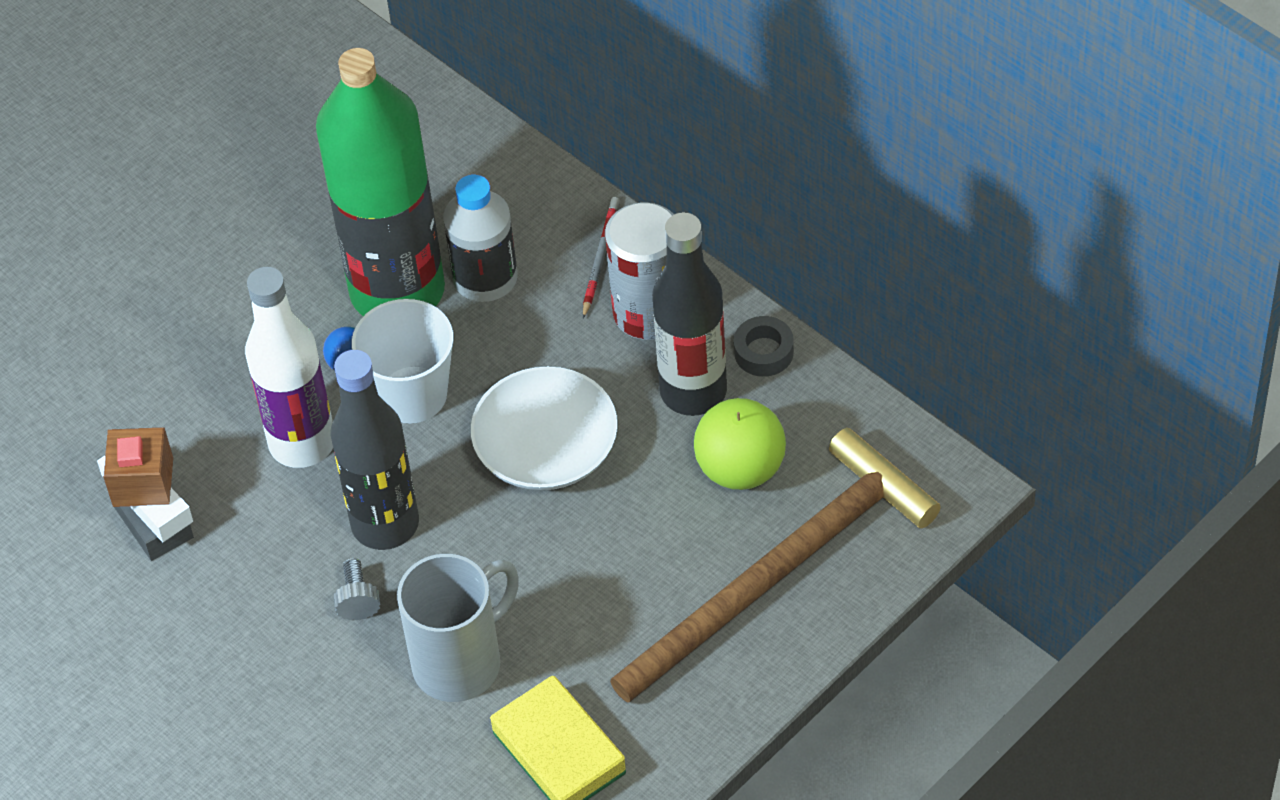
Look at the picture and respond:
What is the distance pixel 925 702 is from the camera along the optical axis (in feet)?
12.611

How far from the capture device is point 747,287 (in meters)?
3.066

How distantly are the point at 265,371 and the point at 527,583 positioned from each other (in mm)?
287

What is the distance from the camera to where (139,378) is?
3.041 meters

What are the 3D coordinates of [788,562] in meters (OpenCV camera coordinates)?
(0.126, 0.138, 2.868)

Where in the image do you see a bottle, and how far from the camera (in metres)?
(379, 188), 2.902 metres

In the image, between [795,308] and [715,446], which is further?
[795,308]

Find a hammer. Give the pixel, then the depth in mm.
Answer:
[784, 558], 2867 mm

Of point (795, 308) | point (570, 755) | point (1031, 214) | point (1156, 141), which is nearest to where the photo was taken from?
point (570, 755)

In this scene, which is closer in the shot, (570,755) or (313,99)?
(570,755)

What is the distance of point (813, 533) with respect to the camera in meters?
2.880

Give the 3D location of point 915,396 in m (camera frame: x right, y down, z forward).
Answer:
(0.301, -0.004, 3.706)

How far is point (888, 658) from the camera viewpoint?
12.729 feet

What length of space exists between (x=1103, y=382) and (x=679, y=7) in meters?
0.594

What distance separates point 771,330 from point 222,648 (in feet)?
1.850

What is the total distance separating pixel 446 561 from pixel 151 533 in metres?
0.288

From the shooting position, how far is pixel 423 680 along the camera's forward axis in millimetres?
2819

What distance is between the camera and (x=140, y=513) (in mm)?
2907

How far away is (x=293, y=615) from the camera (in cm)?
288.8
